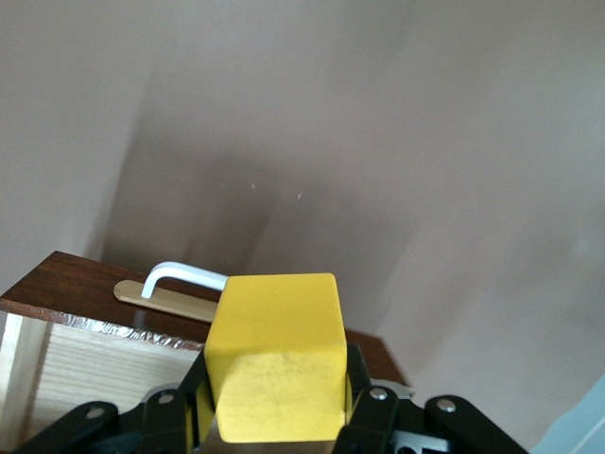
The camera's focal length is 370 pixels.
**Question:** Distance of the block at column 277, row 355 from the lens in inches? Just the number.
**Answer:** 4.9

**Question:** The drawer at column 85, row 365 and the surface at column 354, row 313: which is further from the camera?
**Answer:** surface at column 354, row 313

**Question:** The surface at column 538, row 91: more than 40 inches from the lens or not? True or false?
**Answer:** false

